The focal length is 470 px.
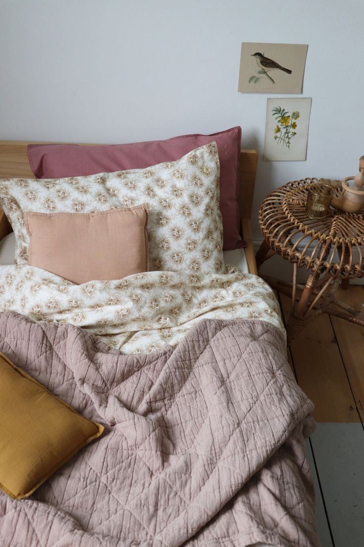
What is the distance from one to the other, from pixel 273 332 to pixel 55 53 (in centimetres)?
125

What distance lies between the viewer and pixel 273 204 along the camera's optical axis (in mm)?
1768

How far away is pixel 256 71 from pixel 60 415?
1.36 m

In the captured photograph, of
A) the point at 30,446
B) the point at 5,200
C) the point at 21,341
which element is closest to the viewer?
the point at 30,446

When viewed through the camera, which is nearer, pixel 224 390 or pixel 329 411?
pixel 224 390

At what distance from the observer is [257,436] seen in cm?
106

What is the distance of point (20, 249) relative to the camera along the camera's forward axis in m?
1.56

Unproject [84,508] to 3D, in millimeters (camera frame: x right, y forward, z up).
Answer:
(-204, 981, -490)

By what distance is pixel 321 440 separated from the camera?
1651mm

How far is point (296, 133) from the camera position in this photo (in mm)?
1870

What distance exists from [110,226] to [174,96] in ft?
2.14

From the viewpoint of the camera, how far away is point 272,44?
1.67m

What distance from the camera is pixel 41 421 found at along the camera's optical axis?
106 cm

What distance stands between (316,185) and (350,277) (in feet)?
1.10

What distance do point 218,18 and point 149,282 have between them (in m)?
0.96

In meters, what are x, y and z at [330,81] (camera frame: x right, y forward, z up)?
(0.55, 1.76, 0.72)

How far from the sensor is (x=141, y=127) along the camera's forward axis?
1.85 meters

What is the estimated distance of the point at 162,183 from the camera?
61.2 inches

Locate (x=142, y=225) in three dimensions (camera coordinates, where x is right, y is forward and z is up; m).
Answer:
(-0.12, 1.47, 0.15)

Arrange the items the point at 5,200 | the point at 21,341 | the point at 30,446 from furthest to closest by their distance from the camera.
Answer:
the point at 5,200 > the point at 21,341 > the point at 30,446

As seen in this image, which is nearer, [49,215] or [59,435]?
[59,435]

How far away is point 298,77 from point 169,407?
1.28 m
